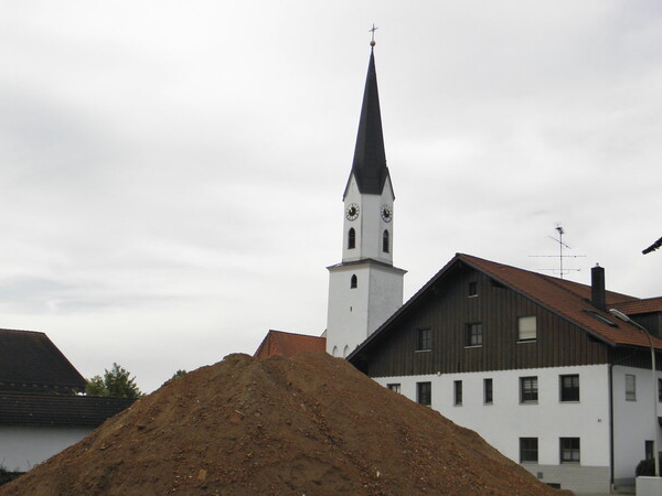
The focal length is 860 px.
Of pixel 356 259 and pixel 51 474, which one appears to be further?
pixel 356 259

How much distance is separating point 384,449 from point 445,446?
1.83m

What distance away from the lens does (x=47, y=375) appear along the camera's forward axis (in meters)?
57.5

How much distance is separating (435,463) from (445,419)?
400 cm

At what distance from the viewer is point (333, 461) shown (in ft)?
47.0

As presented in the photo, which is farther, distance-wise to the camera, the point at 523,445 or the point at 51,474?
the point at 523,445

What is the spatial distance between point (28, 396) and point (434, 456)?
2837 cm

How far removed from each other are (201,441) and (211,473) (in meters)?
0.98

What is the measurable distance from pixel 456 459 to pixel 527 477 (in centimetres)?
221

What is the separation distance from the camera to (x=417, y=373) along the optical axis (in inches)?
1610

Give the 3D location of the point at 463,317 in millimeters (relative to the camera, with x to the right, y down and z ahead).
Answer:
(6100, 3214, 39282)

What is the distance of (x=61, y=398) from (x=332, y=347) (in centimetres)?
3915

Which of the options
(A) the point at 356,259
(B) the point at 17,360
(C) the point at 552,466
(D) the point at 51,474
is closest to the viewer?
(D) the point at 51,474

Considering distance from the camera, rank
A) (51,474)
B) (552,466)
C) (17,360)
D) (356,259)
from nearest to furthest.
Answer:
1. (51,474)
2. (552,466)
3. (17,360)
4. (356,259)

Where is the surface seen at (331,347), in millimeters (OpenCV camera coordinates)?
(56, 8980, 77267)

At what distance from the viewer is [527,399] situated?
36170 millimetres

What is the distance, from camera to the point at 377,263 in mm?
78175

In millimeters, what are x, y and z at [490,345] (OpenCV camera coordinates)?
(7076, 4334, 37979)

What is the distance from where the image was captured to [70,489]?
14.3 m

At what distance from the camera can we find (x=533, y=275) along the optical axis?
4294 centimetres

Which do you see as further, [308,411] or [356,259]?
[356,259]

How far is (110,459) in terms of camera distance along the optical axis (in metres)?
14.6

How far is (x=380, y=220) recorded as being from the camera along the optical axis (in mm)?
79857
